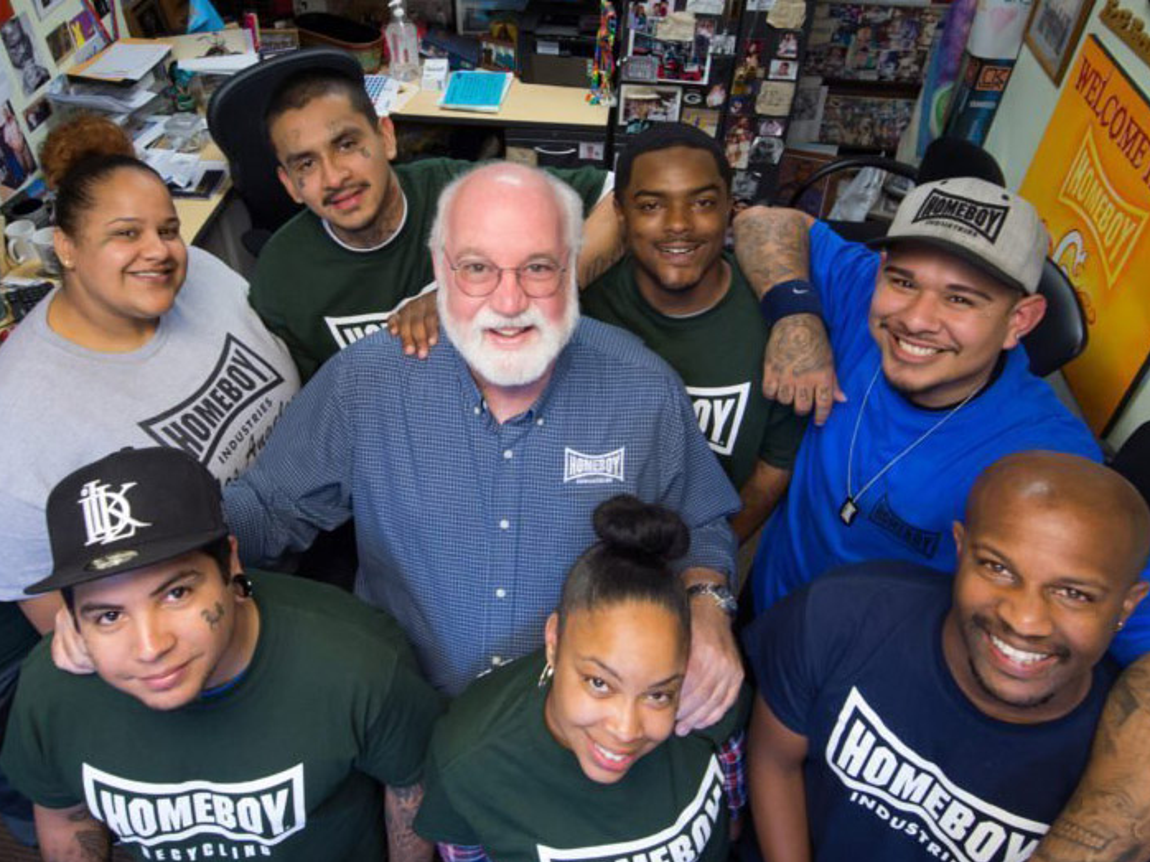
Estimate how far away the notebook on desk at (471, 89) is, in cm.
375.2
